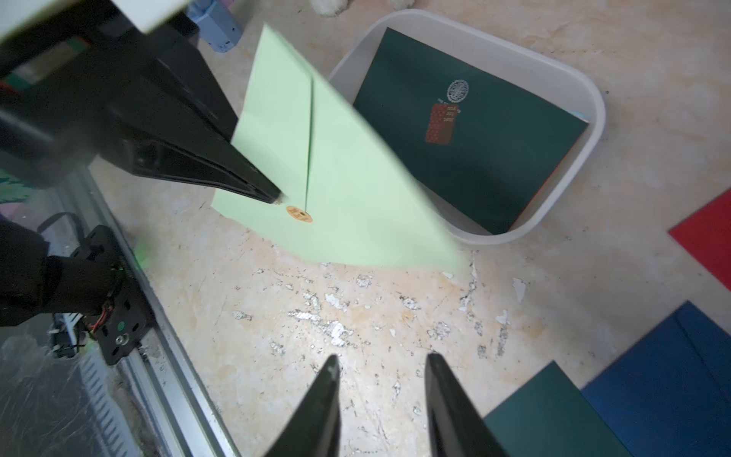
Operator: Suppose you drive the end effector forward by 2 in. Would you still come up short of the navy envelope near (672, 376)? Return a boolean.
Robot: true
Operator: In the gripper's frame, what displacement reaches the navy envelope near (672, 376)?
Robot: right 8.8 in, down 3.7 in, forward 2.5 in
